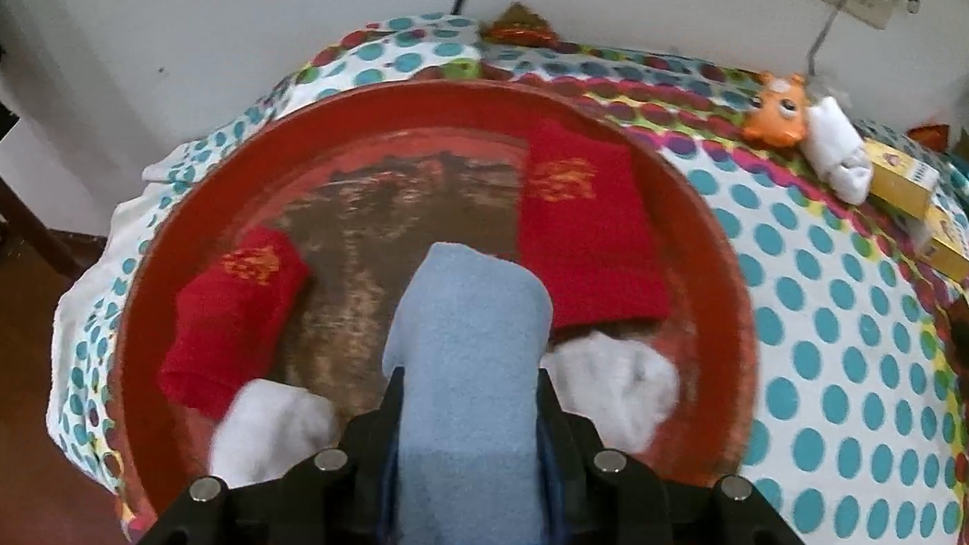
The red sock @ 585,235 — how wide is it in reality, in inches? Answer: The real width of the red sock @ 585,235 is roughly 2.6in.
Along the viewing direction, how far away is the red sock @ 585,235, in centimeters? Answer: Relative to the camera, the red sock @ 585,235 sits at a depth of 18.6cm.
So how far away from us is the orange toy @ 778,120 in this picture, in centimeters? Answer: The distance from the camera to the orange toy @ 778,120 is 24.7cm.
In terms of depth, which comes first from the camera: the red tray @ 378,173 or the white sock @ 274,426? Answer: Depth-wise, of the red tray @ 378,173 and the white sock @ 274,426, the nearer is the white sock.
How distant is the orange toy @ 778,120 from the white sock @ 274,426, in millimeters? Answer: Measured in 3D, the distance from the white sock @ 274,426 to the orange toy @ 778,120 is 368mm.
